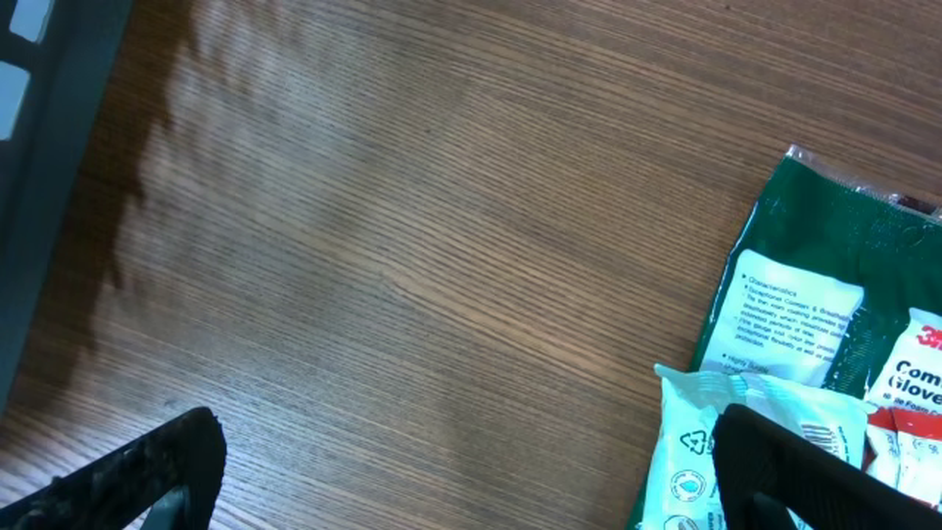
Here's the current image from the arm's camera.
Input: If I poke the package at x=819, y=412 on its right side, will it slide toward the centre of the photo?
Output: yes
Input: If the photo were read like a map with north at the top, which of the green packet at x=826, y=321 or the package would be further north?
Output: the green packet
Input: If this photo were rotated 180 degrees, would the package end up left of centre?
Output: yes
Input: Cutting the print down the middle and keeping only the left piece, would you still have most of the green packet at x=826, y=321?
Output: no
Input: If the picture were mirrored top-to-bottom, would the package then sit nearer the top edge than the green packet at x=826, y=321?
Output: yes
